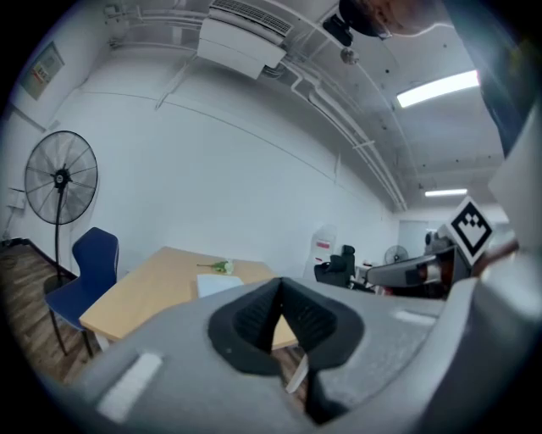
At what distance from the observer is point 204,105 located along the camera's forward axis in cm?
107.4

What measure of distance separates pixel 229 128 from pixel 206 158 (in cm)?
45.7

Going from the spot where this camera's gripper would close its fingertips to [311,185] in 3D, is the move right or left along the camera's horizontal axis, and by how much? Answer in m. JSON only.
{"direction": "right", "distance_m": 0.510}

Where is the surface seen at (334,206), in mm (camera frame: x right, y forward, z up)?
(986, 2028, 155)

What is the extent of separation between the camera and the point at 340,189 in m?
2.144

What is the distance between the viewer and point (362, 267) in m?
2.347

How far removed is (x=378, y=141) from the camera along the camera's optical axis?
2.296 metres

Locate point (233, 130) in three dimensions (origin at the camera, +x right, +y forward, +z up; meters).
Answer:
(-0.471, 1.247, 0.954)

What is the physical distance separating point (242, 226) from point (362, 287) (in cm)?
210.4

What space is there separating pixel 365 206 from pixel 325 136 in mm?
1822

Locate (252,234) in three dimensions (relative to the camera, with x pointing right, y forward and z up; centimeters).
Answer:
(-23.9, 134.5, -20.1)

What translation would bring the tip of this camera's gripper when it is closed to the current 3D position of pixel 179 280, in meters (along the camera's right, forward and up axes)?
(-0.514, 0.435, -0.295)

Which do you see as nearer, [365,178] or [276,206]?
[276,206]

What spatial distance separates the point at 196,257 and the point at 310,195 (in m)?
1.559

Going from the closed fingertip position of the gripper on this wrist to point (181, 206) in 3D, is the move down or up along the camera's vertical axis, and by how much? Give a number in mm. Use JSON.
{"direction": "up", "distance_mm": 138}

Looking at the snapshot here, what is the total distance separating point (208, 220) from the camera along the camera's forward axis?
3.715 ft

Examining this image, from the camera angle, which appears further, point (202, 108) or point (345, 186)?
point (345, 186)

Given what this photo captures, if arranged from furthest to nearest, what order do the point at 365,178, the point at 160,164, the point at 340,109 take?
the point at 365,178
the point at 340,109
the point at 160,164

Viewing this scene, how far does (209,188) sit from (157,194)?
1.602ft

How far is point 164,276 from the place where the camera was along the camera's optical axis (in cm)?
51.5

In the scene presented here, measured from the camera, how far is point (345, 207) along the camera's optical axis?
2208 millimetres

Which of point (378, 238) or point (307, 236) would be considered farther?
point (378, 238)

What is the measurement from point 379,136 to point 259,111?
9.143ft

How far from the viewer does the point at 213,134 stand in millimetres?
1145

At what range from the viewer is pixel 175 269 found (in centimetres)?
63.3

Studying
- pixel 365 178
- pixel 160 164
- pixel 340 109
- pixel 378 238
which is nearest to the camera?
pixel 160 164

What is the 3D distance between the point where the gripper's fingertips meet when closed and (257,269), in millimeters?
1099
